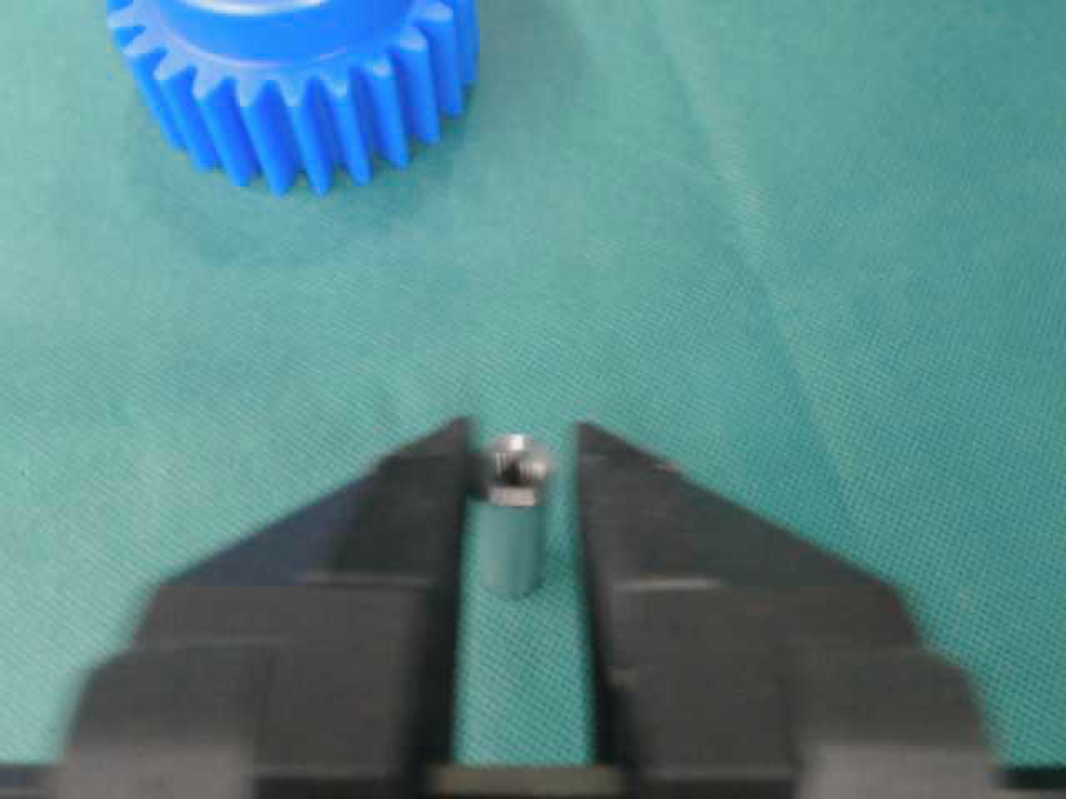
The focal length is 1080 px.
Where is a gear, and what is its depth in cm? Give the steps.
Pixel: (293, 77)
Edges: (144, 97), (462, 97)
Span in the image = 462 − 144 = 318 px
Real span ≈ 6.8 cm
Depth = focal length × real span / span in the image = 1080 × 6.8 / 318 = 23.1 cm
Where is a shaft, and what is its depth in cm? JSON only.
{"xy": [515, 515], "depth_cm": 15.9}
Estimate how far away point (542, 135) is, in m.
0.247
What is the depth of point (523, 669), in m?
0.192
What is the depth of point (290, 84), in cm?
21.6
